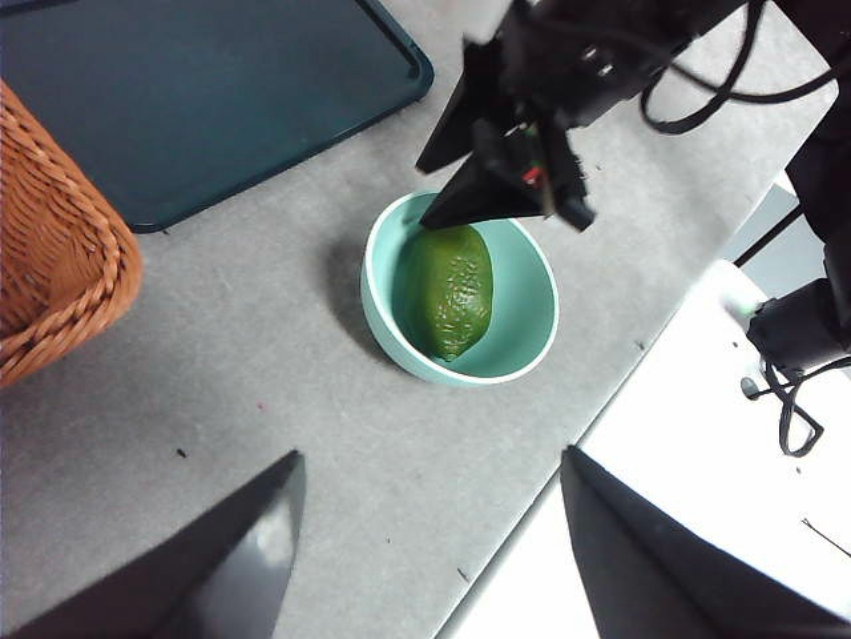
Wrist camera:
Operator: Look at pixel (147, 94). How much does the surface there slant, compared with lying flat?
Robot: Approximately 1°.
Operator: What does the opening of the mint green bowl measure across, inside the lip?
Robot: Approximately 11.3cm.
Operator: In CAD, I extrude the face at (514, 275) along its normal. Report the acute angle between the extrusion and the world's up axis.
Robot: Approximately 69°.
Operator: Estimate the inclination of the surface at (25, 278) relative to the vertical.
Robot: Approximately 52°.
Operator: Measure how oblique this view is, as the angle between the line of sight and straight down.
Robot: Approximately 34°.
